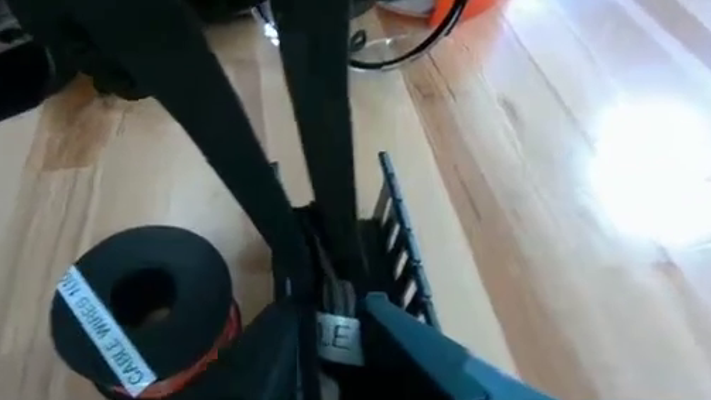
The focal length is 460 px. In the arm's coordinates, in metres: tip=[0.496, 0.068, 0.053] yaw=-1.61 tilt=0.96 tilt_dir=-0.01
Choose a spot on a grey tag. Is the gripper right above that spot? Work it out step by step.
Grey tag: pixel (331, 337)
Spot straight below the gripper: (340, 319)
Offset right in the picture ≈ -0.002 m
Offset up in the picture ≈ -0.006 m
Picture right, in the arm's axes = (cos(yaw), sin(yaw)) = (cos(-1.61), sin(-1.61)) = (-0.039, -0.999)
Picture up, in the arm's axes = (-sin(yaw), cos(yaw)) = (0.999, -0.039)
Move = offset right × picture right + offset up × picture up = -0.002 × (-0.039, -0.999) + (-0.006) × (0.999, -0.039) = (-0.006, 0.002) m
New position = tip + move = (0.496, 0.068) + (-0.006, 0.002) = (0.490, 0.070) m
Length of the move = √((-0.006)² + 0.002²) = 0.006 m
Lined up (within 0.02 m)? 0.006 < 0.02, so yes
